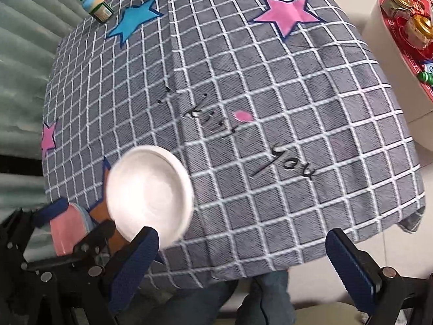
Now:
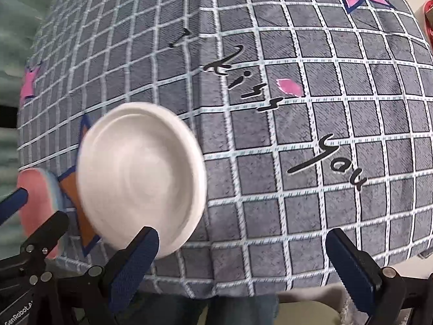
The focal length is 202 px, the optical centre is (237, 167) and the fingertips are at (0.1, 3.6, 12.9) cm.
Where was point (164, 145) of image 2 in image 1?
[164, 172]
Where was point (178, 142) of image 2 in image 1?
[173, 168]
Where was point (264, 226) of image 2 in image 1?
[242, 218]
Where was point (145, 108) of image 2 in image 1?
[148, 149]
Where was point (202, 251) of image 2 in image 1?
[202, 245]
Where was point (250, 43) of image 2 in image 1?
[211, 90]
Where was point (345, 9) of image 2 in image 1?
[281, 40]
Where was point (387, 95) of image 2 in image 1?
[322, 100]
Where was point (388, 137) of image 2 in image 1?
[329, 133]
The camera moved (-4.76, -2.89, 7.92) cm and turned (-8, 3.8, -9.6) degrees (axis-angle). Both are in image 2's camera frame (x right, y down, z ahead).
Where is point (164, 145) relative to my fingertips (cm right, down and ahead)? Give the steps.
Same point in image 1: (164, 172)
Lens distortion: small
Corrected for the turn = (164, 172) rotated by (8, -3.8, 9.6) degrees = (150, 130)
Disparity in y = 130 − 145 = -15 px
Pixels from centre = 130 − 167 = -37 px
Depth = (focal length × move down − pixels from centre × move ahead) / disparity = (202 × (-2.89) − (-37) × 7.92) / (-15) = (-583.78 − (-293.04)) / (-15) = -290.74 / (-15) = 19.4 cm
Right of the camera ≈ -7.5 cm
Down from the camera ≈ -2.2 cm
From the fingertips = (right, down, depth) − fingertips = (-7.5, -2.2, 19.4) − (0.1, 3.6, 12.9) = (-7.6, -5.8, 6.5) cm
Between the fingers? no
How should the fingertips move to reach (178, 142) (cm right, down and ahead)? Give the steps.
Same point in image 1: (173, 168)
Lens distortion: too large to triangulate
Depth ≈ 18.7 cm
Right of the camera ≈ -5.7 cm
Down from the camera ≈ -2.4 cm
From the fingertips = (right, down, depth) − fingertips = (-5.7, -2.4, 18.7) − (0.1, 3.6, 12.9) = (-5.8, -6.0, 5.8) cm
Between the fingers? no
